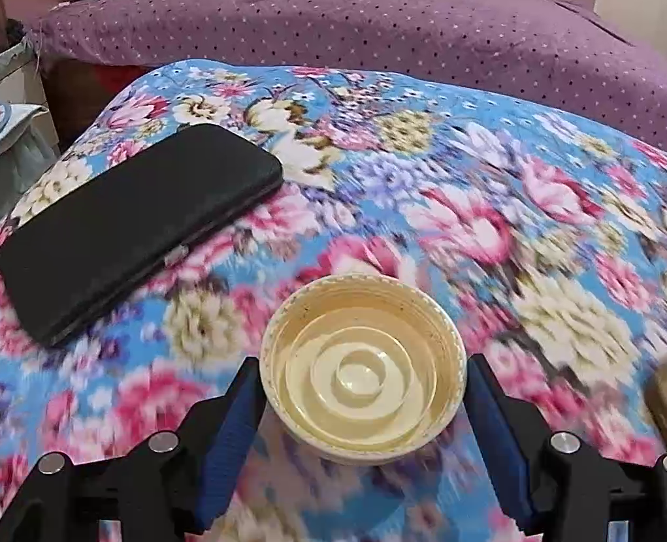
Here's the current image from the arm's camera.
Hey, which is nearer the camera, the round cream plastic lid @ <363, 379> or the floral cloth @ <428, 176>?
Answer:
That would be the round cream plastic lid.
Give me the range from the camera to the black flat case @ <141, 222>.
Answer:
That's 0.174 metres.
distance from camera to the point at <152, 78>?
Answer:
I'd say 0.312 metres.
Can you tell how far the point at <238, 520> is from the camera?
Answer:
Roughly 0.107 metres.
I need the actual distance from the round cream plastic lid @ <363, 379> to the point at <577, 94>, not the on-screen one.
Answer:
About 0.877 metres.
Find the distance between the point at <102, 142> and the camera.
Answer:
Close to 0.238 metres.
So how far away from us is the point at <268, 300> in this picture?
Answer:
Maybe 0.164 metres.
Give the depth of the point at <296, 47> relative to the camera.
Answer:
I'd say 0.786 metres.
